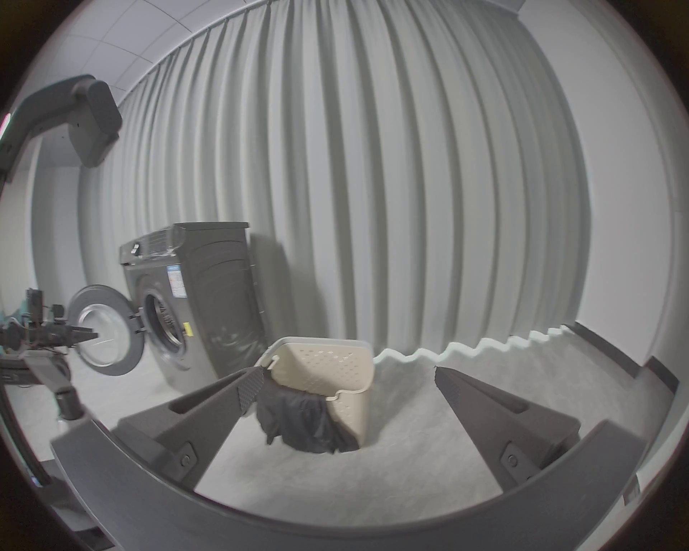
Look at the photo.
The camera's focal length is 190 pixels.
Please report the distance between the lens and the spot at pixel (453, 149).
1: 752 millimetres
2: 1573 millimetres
1

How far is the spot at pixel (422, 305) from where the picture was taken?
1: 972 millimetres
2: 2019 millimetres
1

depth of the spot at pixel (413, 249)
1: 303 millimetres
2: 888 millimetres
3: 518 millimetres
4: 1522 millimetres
2

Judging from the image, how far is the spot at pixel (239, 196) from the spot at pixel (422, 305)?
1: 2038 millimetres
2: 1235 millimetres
2

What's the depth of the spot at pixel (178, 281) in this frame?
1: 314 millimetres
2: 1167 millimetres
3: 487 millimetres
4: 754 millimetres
3

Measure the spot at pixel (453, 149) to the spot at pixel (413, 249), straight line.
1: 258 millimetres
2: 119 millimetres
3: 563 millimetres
3

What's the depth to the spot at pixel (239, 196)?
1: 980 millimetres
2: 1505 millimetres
1

